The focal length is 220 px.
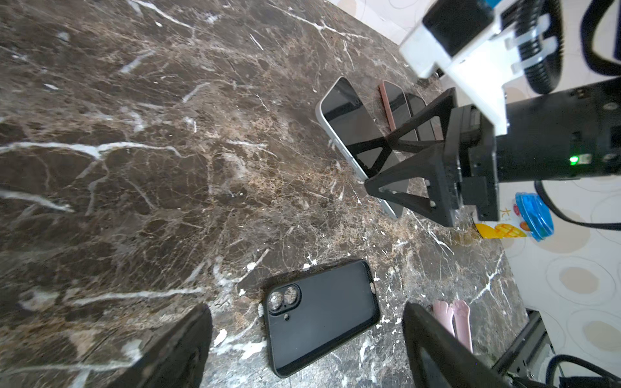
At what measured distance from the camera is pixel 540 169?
14.6 cm

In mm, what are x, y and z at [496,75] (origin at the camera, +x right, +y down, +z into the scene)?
(124, -73, 142)

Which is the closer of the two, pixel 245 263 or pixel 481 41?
pixel 481 41

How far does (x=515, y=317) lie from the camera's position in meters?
0.49

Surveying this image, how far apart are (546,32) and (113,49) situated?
0.34 metres

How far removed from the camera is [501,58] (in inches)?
5.45

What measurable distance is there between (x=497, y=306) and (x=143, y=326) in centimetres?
61.6

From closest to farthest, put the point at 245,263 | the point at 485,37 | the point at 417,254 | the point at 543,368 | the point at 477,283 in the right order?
the point at 485,37 < the point at 245,263 < the point at 417,254 < the point at 477,283 < the point at 543,368

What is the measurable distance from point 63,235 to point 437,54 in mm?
280

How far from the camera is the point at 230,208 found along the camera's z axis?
8.67 inches

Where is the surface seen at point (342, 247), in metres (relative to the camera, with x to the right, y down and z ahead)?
(0.045, 0.064, 0.283)

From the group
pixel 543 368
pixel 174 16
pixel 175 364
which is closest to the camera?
pixel 175 364

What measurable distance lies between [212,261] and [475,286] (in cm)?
49.6

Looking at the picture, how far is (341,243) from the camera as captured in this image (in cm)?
28.4

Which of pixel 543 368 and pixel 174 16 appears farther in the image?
pixel 543 368

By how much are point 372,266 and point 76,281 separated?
0.29m

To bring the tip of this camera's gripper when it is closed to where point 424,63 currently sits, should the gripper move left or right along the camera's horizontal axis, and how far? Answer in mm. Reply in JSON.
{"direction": "right", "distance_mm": 80}

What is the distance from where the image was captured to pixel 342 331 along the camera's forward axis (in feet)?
0.81

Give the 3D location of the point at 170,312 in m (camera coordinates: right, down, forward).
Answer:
(-0.108, 0.087, 0.171)

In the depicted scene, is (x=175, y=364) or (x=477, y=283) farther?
(x=477, y=283)

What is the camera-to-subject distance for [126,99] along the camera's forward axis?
199mm

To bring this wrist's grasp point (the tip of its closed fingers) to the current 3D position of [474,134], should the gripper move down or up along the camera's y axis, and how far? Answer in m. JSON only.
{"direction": "up", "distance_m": 0.089}

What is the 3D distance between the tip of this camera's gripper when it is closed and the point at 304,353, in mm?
157

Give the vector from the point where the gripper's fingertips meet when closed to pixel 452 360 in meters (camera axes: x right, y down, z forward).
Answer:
(0.044, -0.005, -0.030)

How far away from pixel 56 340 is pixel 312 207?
0.23 meters

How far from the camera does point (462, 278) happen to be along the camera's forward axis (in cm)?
41.6

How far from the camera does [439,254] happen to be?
397 mm
